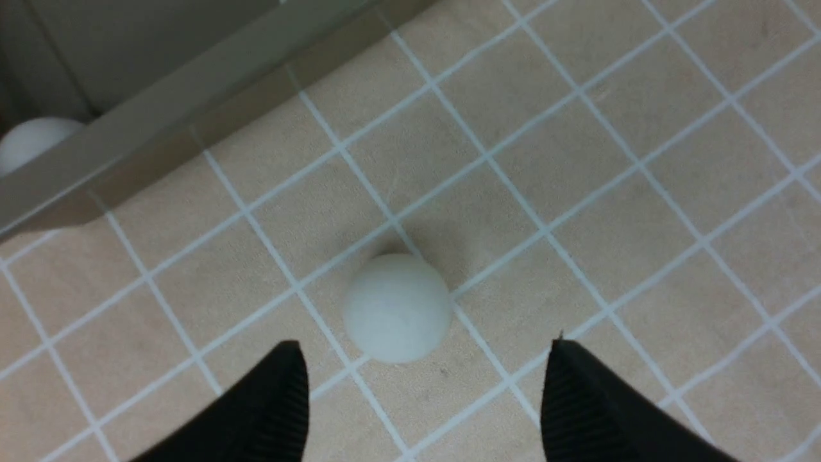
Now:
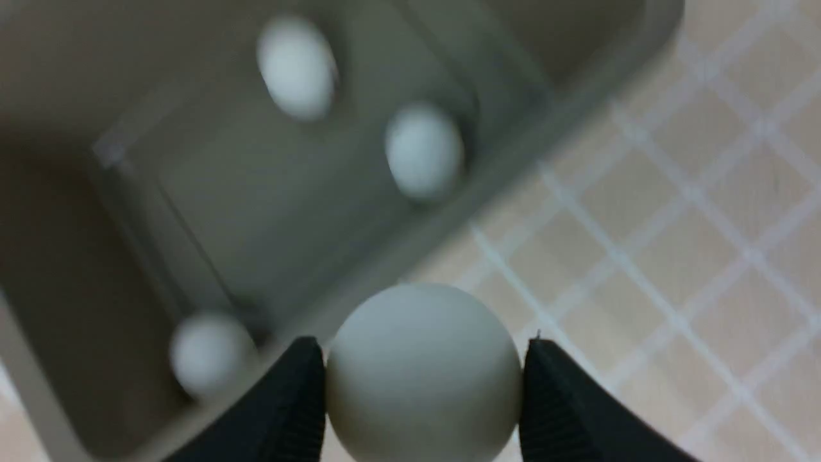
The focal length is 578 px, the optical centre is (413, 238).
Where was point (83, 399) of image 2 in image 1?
out of view
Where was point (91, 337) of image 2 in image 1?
out of view
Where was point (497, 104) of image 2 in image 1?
out of view
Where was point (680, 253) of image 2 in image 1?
[644, 101]
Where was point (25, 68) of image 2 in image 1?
out of view
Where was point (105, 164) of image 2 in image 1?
out of view
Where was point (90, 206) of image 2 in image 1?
out of view
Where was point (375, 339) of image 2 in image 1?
moved
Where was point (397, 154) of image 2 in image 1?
out of view
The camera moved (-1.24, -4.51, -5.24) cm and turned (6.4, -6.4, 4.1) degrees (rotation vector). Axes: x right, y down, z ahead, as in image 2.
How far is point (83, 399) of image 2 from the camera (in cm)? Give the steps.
In image 1: out of view, so can't triangulate
Depth ≈ 23.7 cm
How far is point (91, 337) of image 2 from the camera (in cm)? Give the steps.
In image 1: out of view, so can't triangulate
Depth ≈ 26.4 cm
